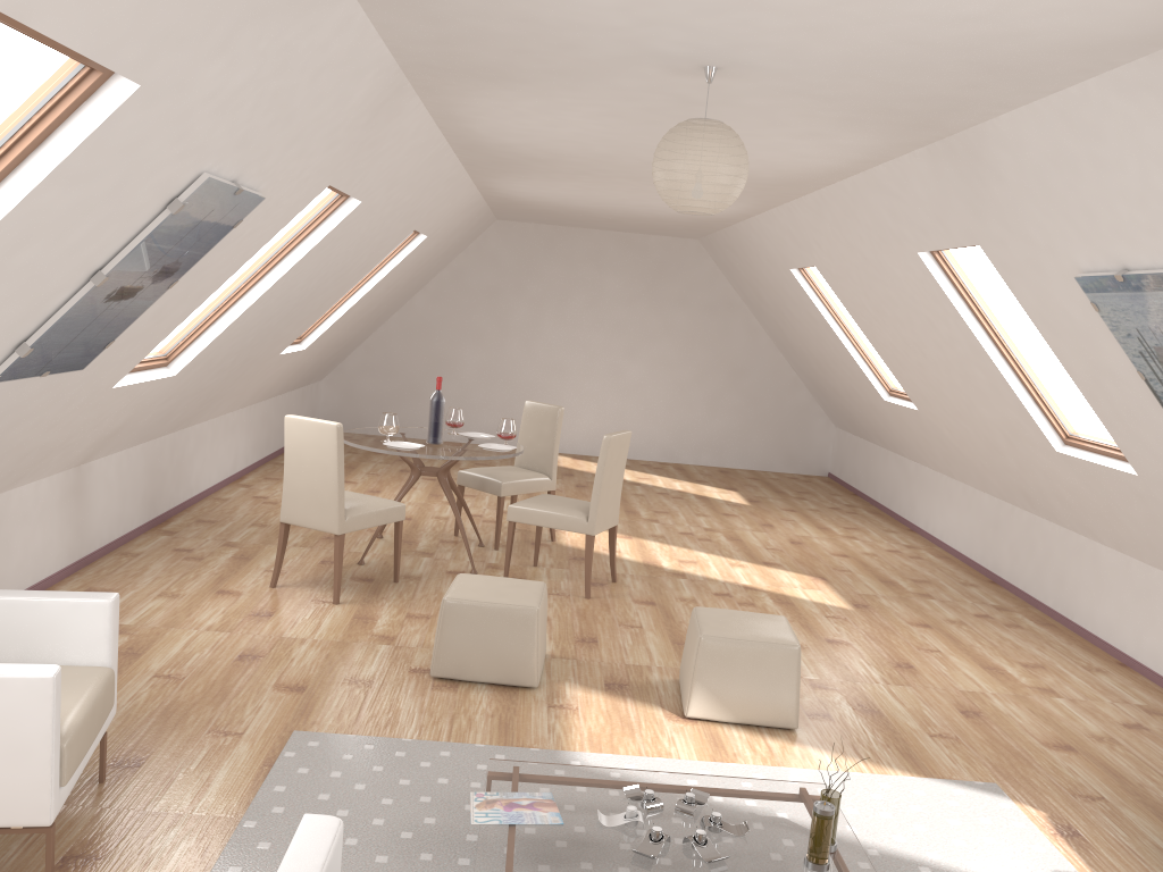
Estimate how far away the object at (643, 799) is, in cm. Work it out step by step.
Opposite edges: (629, 784), (659, 812)
Physical span ≈ 13.1 cm
Apparent span = √((659 - 629)² + (812 - 784)²) = 41 px
Focal length ≈ 1010 px
Depth = focal length · physical span / apparent span = 1010 · 13.1 / 41 = 322.7 cm
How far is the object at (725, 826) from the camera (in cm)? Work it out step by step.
Opposite edges: (699, 819), (749, 829)
Physical span ≈ 15.7 cm
Apparent span = √((749 - 699)² + (829 - 819)²) = 51 px
Depth = focal length · physical span / apparent span = 1010 · 15.7 / 51 = 310.9 cm
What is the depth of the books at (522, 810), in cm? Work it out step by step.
Opposite edges: (470, 808), (558, 808)
Physical span ≈ 27.2 cm
Apparent span = 558 - 470 = 88 px
Depth = focal length · physical span / apparent span = 1010 · 27.2 / 88 = 312.2 cm
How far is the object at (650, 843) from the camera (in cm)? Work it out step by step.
Opposite edges: (661, 825), (634, 853)
Physical span ≈ 11.2 cm
Apparent span = √((661 - 634)² + (853 - 825)²) = 39 px
Depth = focal length · physical span / apparent span = 1010 · 11.2 / 39 = 290.1 cm
